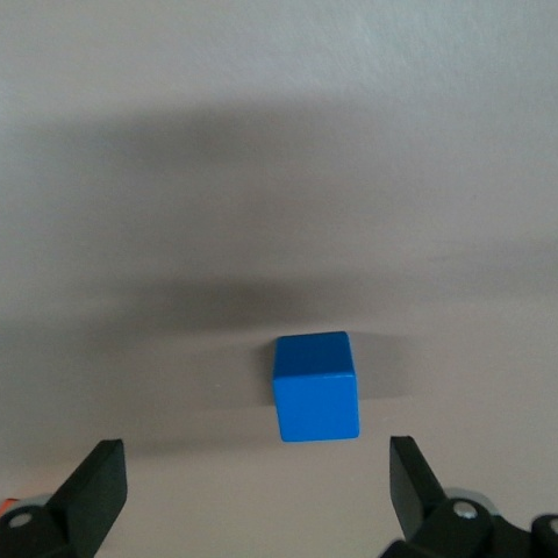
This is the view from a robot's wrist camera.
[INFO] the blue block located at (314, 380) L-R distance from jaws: 3 centimetres right
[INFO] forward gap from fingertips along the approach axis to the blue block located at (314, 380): 10 centimetres
